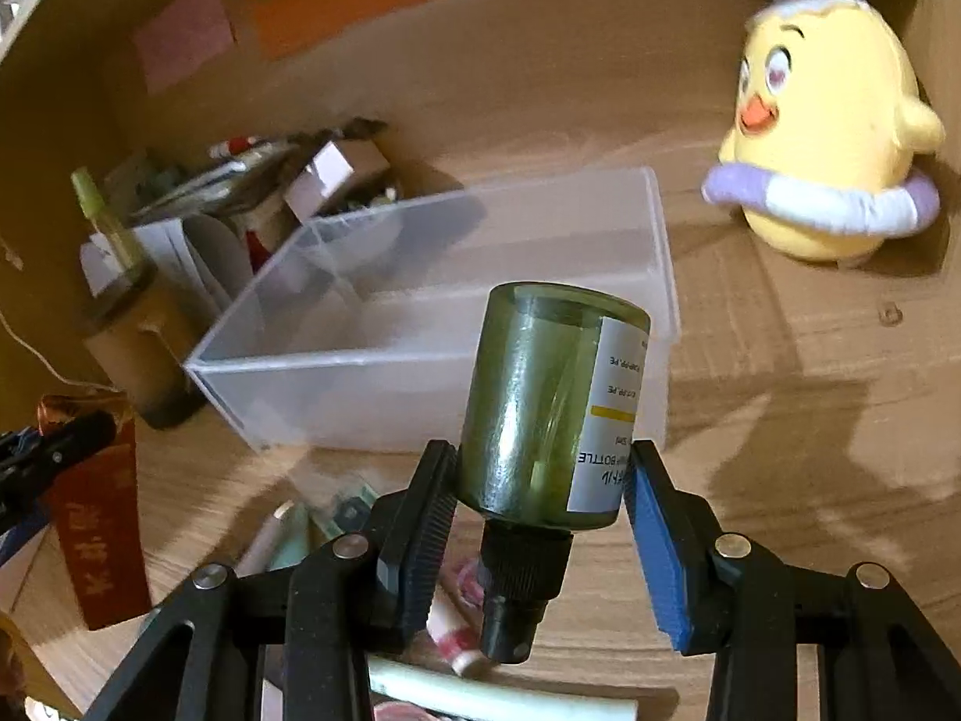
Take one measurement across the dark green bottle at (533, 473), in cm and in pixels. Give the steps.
True span ~ 3.6 cm
Edges: (460, 461), (622, 489)
Apparent span = sqrt((622 - 460)**2 + (489 - 461)**2) = 164 px
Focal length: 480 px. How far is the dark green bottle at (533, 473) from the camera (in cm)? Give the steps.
Distance from the camera = focal length * true span / apparent span = 480 * 3.6 / 164 = 10.5 cm
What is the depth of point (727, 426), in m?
0.216
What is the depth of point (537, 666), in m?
0.150
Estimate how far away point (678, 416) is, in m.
0.227
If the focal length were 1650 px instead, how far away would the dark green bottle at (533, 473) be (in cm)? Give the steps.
Distance from the camera = focal length * true span / apparent span = 1650 * 3.6 / 164 = 36.2 cm
